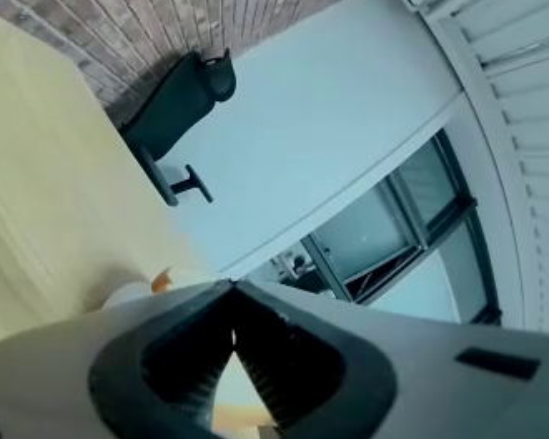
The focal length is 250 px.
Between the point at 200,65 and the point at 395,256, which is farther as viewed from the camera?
the point at 395,256

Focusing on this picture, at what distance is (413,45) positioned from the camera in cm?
148.8

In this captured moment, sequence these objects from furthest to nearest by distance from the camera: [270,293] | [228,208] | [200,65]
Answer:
[228,208] > [200,65] > [270,293]

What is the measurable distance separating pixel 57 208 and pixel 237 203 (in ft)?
4.335

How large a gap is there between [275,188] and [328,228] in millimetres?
802

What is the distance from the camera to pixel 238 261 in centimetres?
156.3

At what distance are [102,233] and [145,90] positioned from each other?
41.18 inches

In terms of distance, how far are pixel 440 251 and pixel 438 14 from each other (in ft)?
6.813

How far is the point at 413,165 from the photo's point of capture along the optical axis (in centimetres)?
216.5

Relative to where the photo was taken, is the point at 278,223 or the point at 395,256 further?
the point at 395,256

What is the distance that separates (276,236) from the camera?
5.160 feet

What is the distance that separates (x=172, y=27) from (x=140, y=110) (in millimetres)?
334

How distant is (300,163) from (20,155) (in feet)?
4.720

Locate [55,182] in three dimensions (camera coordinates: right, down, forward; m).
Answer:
(-0.191, -0.023, 0.171)

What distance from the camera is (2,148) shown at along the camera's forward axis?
119mm

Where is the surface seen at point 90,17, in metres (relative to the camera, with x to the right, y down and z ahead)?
(-0.435, -0.465, 0.369)

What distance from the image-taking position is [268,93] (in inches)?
53.79

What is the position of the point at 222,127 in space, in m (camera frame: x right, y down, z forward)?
(-0.298, -0.529, 1.354)

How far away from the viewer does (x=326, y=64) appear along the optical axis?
4.579 feet

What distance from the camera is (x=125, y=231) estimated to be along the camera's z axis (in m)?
0.249

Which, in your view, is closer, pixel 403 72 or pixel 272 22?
pixel 272 22

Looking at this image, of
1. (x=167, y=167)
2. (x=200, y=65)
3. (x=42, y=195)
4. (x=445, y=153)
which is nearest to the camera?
(x=42, y=195)

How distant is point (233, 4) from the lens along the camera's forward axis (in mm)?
708
